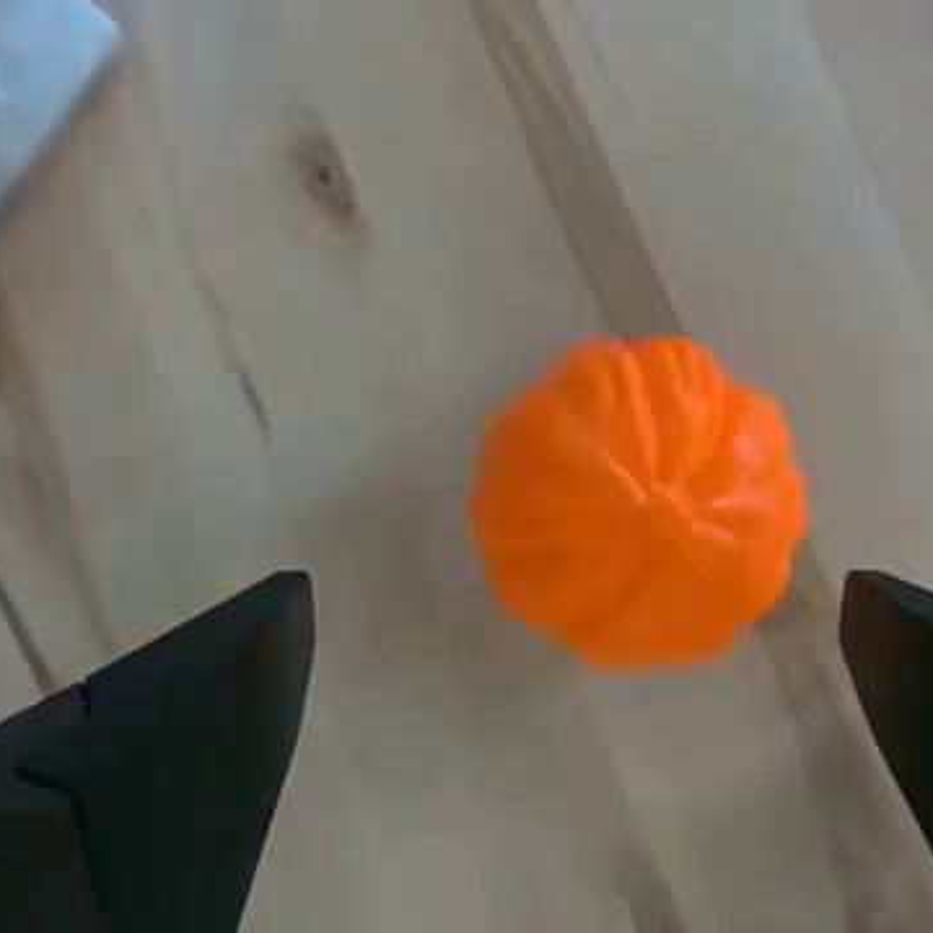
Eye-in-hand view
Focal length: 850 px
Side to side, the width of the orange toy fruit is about 4.9 centimetres.
